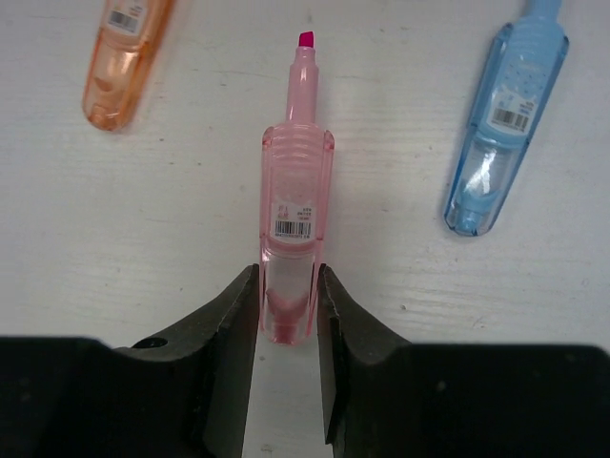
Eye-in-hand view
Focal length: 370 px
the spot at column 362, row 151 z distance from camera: 16.6 cm
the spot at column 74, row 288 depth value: 19.3 cm
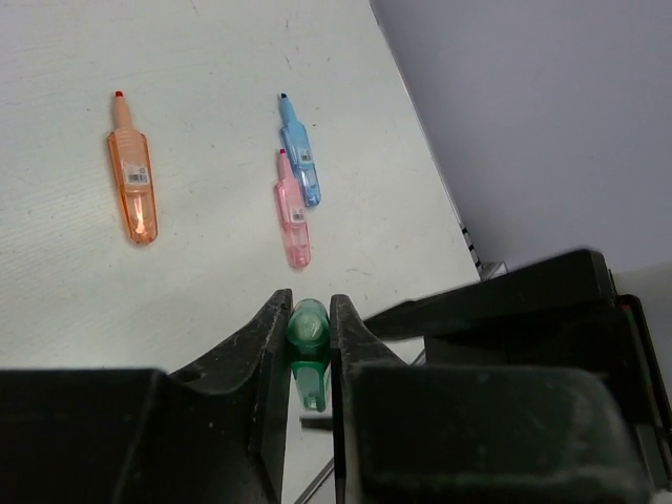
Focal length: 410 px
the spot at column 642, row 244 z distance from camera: 52.5 cm
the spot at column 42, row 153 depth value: 27.7 cm
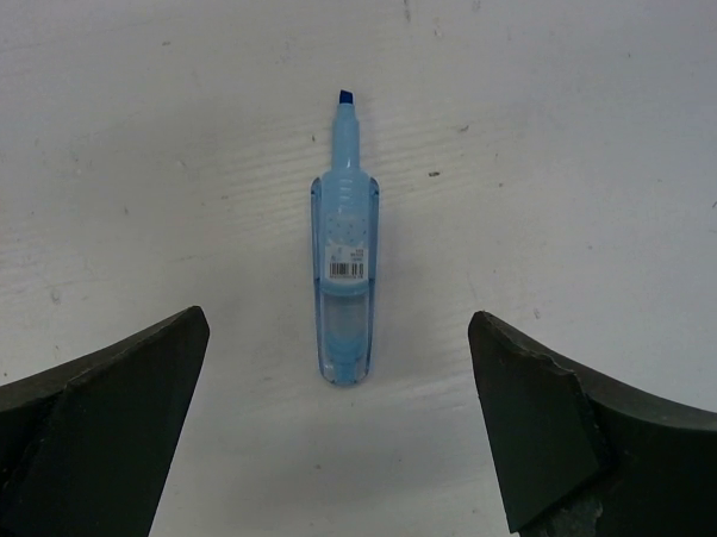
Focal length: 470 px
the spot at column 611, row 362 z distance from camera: 20.4 cm
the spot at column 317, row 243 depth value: 18.7 cm
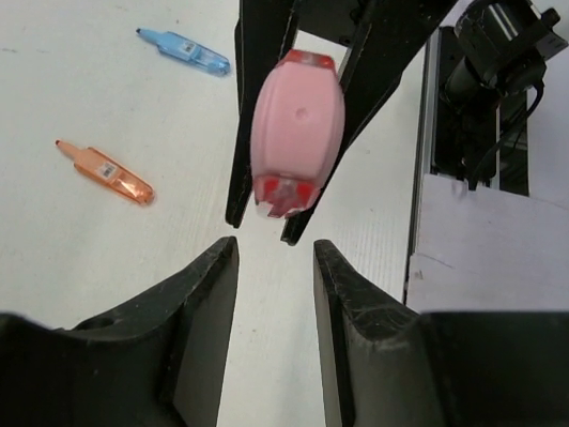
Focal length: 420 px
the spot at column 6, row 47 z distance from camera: 46.4 cm
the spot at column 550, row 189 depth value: 46.2 cm
